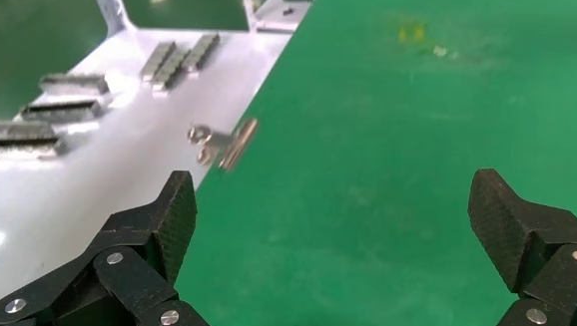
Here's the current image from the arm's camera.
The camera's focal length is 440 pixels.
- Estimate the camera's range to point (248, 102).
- Maybe 698 millimeters.
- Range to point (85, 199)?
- 587 millimeters from the camera.
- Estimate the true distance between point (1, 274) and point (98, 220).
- 118 millimeters
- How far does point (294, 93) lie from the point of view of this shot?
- It's roughly 499 millimeters from the lens.
